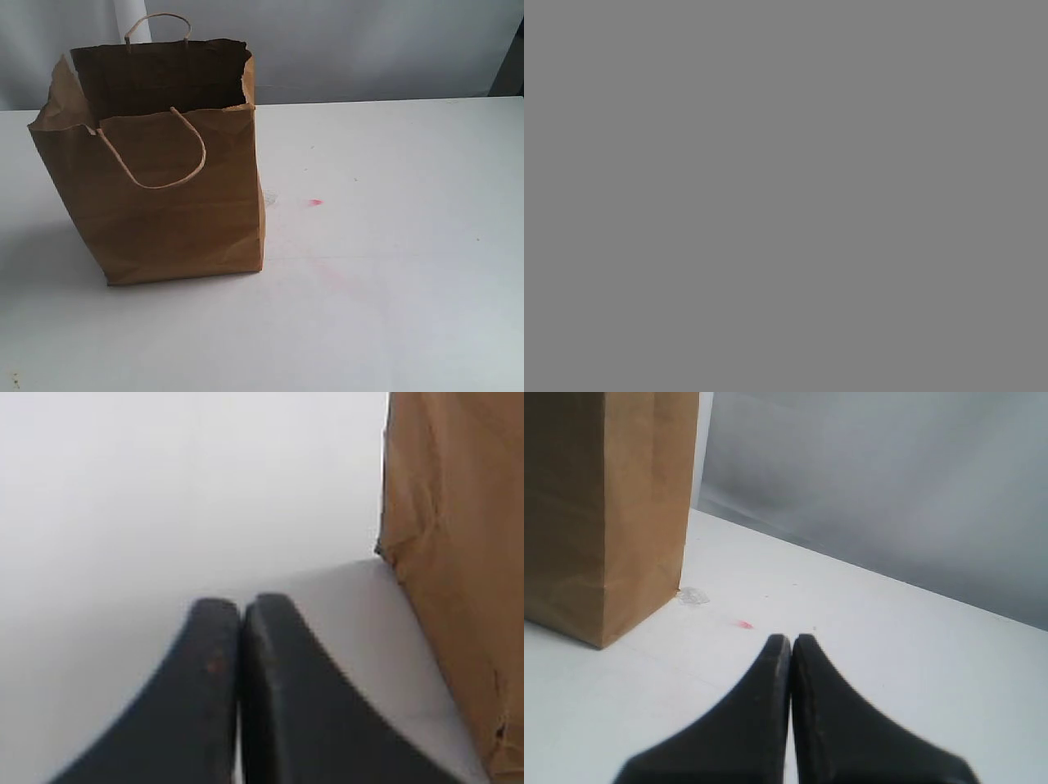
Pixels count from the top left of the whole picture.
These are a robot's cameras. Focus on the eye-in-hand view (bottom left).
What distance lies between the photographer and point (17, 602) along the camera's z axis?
40.8 cm

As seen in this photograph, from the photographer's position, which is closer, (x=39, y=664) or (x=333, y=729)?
(x=333, y=729)

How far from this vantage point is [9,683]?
14.57 inches

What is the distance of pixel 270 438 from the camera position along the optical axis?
20.20 inches

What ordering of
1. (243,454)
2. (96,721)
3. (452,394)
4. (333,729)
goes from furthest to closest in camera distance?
1. (243,454)
2. (96,721)
3. (452,394)
4. (333,729)

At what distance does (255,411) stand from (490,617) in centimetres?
26.6

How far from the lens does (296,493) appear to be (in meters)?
0.470

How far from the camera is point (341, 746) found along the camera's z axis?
8.2 cm

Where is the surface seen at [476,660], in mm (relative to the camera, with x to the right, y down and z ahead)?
(77, 25, 330)

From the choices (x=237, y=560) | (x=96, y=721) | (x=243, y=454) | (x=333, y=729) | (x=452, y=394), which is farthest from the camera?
(x=243, y=454)

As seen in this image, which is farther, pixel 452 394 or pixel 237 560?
pixel 237 560

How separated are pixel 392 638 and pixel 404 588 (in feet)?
0.094

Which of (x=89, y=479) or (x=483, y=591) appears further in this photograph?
(x=89, y=479)

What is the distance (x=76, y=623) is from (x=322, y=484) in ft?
0.515

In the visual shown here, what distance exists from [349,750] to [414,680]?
0.296 meters

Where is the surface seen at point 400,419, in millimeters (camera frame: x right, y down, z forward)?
(58, -70, 368)

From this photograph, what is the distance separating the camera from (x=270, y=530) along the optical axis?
44.6cm

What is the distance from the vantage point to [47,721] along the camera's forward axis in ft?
1.167

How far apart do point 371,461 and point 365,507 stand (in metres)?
0.044

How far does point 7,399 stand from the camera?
549 mm

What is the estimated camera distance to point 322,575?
418 millimetres

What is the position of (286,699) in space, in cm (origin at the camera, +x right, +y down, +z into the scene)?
(0.2, 1.1, 9.1)

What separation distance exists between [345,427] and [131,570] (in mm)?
172
